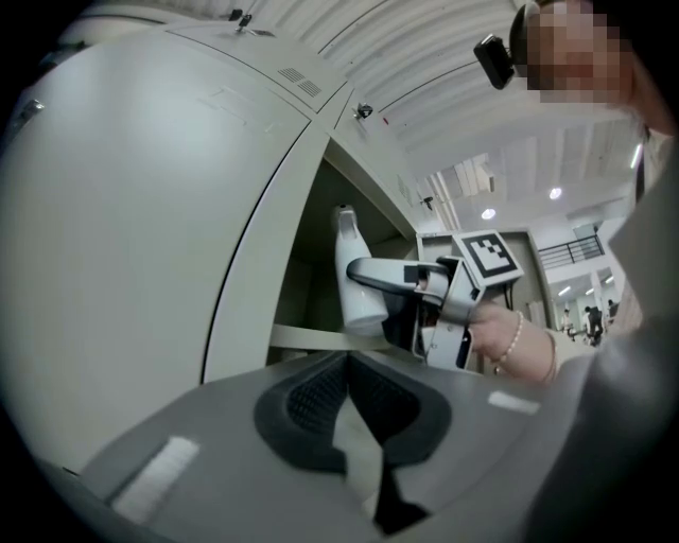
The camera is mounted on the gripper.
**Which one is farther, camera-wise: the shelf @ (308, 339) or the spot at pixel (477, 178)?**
The spot at pixel (477, 178)

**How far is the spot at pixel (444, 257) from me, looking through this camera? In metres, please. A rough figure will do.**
0.14 m

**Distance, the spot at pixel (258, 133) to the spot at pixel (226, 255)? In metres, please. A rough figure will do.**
0.10 m

